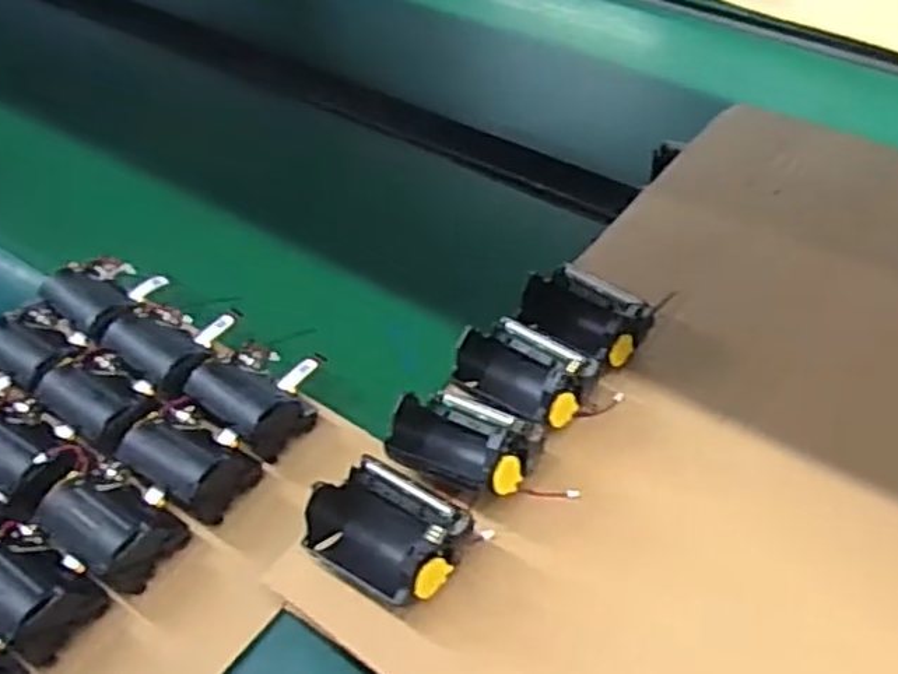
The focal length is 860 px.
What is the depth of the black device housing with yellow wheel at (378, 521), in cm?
42.4
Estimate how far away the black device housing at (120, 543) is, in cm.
48.0
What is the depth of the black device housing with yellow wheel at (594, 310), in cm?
52.3
